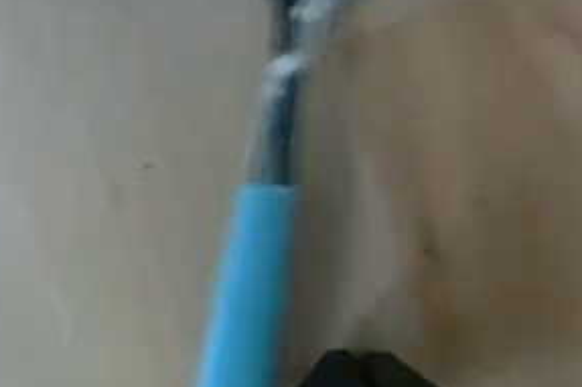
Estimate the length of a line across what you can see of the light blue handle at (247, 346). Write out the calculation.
Physical size ≈ 1.2 cm
Endpoints: (206, 340), (278, 352)
Apparent size = √((278 - 206)² + (352 - 340)²) = 73 px
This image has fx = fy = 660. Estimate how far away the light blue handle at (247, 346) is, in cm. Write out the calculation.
Distance = focal length × physical size / apparent size = 660 × 1.2 / 73 = 10.8 cm
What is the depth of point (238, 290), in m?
0.106
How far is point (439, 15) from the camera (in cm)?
9.7
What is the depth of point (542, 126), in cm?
9.9
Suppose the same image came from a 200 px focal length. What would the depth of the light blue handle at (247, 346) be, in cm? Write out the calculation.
Distance = focal length × physical size / apparent size = 200 × 1.2 / 73 = 3.3 cm
